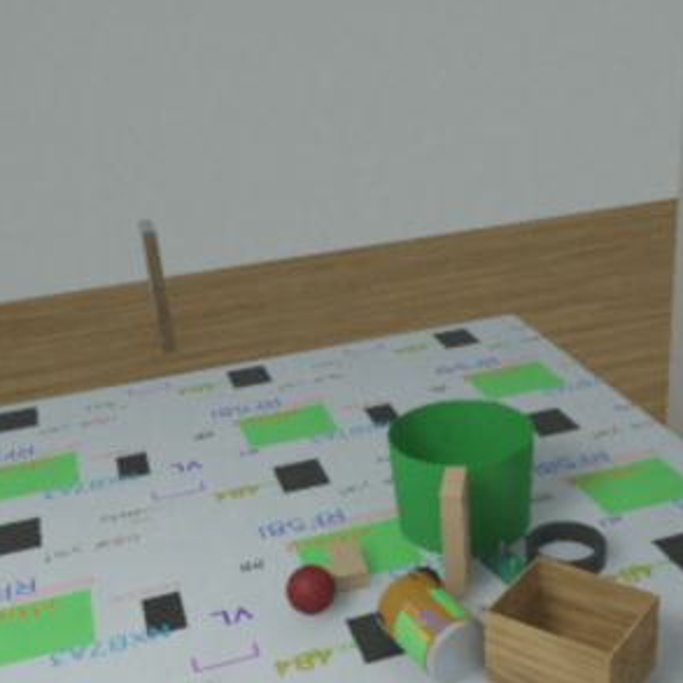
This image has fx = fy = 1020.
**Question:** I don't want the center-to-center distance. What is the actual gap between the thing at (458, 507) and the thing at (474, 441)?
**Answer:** 21 millimetres

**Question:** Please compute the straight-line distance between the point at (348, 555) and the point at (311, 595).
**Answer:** 103 millimetres

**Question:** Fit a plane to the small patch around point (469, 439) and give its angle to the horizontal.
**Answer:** 87°

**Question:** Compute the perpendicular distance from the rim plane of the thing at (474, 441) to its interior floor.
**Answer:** 126 millimetres

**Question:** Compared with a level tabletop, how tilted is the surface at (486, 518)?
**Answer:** 87°

